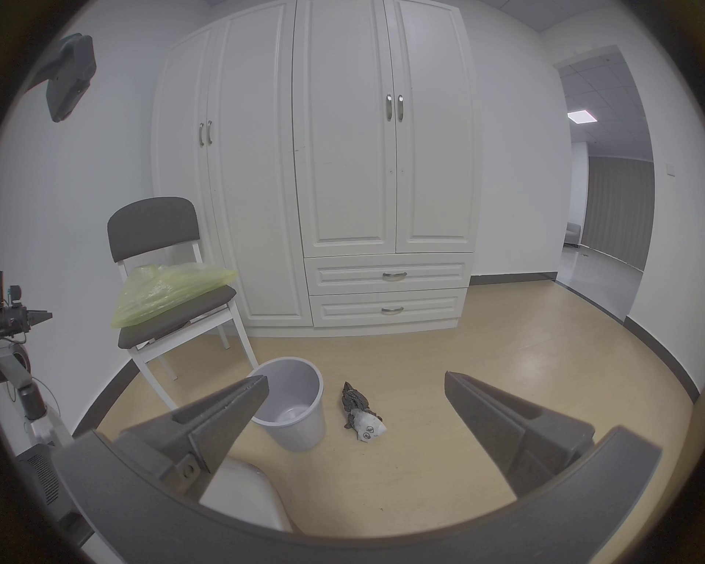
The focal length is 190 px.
How far from the camera would you say point (317, 342) is? Report lengths in cm. Digits only. 96.3
Now find how far point (381, 350) is from point (317, 342). Report lengths in cm. Digits only. 33.2
How far is point (347, 121) from me, looking through this camera? Report lengths in cm. Digits only. 59.3
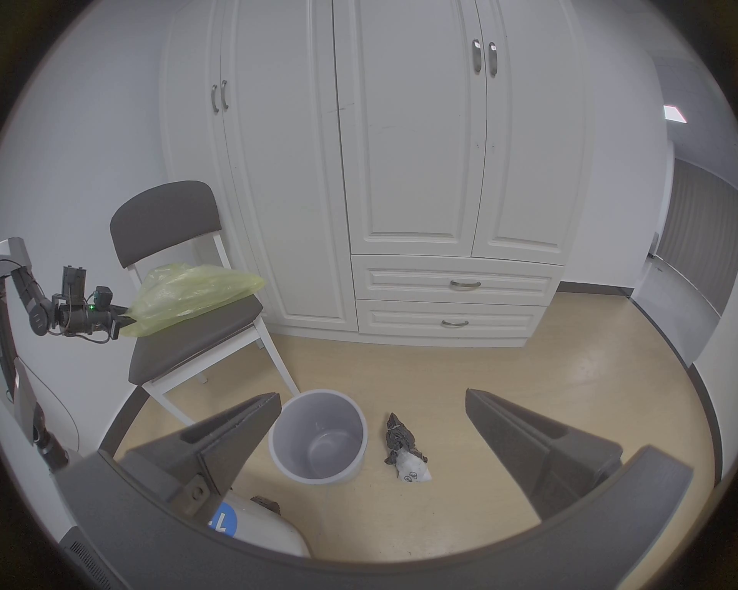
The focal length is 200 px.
How far from the camera would you say point (447, 120) is? Report lengths in cm. Digits only. 39.6
Now find how far point (447, 120) is from point (356, 418). Report lengths in cm. Digits only. 80.0
How far is point (356, 418) from me, looking through this camera? Report lengths in cm. Digits only. 44.9
